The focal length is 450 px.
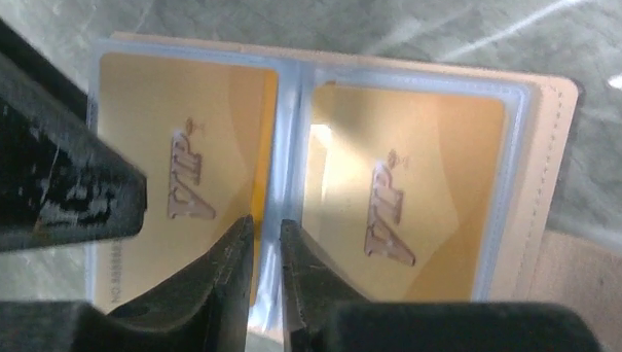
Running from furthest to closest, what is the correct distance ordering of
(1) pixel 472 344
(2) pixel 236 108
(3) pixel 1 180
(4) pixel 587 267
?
(2) pixel 236 108 → (4) pixel 587 267 → (3) pixel 1 180 → (1) pixel 472 344

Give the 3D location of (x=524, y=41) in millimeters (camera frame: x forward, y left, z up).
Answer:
(122, -57, 36)

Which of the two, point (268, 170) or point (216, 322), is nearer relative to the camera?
point (216, 322)

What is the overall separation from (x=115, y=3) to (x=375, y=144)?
4.74 inches

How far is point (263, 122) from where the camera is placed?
0.15 meters

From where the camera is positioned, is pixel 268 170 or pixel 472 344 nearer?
pixel 472 344

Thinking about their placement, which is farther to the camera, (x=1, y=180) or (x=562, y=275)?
(x=562, y=275)

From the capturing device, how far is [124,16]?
0.562 feet

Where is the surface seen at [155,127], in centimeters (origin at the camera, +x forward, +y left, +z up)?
(15.6, 5.6, 1.7)

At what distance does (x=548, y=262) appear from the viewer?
12.7 centimetres

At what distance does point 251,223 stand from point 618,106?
0.10 metres

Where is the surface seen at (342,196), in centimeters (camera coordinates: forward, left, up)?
(14.0, -1.0, -0.6)

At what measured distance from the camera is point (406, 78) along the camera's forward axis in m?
0.13

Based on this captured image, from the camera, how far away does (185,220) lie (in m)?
0.16

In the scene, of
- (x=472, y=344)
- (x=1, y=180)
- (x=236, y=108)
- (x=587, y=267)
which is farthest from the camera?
(x=236, y=108)

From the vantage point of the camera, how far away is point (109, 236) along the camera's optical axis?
3.20 inches

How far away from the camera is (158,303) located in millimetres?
76

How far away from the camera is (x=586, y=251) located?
0.12 m

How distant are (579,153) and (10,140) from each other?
0.428 feet

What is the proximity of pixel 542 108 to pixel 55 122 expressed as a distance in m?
0.12

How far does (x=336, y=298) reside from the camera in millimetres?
82

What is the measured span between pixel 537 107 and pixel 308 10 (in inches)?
2.89

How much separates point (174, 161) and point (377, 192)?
7.2cm
